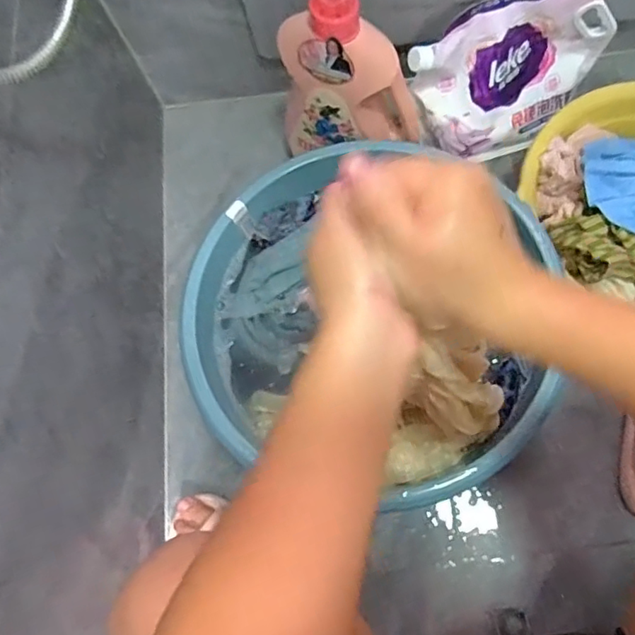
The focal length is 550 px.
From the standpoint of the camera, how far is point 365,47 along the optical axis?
0.68m

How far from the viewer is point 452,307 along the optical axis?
11.62 inches

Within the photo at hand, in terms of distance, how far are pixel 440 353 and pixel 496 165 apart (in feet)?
2.15

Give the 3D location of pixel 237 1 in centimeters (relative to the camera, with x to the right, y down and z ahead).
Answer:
(-10.7, -44.7, 81.9)

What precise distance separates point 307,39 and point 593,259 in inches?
17.14

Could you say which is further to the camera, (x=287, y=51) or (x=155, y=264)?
(x=155, y=264)

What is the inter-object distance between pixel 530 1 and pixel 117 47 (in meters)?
0.58

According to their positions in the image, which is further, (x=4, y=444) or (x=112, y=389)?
(x=112, y=389)

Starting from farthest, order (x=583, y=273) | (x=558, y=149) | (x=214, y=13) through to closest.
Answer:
(x=214, y=13), (x=558, y=149), (x=583, y=273)

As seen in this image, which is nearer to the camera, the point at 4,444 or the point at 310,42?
the point at 4,444

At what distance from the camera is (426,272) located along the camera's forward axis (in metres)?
0.28

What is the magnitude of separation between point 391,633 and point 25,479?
0.48 m

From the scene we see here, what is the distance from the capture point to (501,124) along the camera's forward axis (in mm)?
835

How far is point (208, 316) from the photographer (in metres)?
0.71

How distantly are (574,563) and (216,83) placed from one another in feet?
3.07

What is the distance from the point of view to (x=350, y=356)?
0.28 meters

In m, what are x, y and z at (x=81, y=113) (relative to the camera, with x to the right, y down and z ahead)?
(-0.279, -0.245, 0.717)

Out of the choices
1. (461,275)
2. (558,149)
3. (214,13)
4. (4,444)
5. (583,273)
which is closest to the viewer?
(461,275)

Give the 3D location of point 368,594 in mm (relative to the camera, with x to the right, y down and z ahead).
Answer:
(69, 362, 701)

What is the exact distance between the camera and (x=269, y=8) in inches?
31.95

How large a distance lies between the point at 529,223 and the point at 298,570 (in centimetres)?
54.6

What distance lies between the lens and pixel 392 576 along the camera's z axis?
70.8 cm

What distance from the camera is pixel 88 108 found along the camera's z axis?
73.6cm
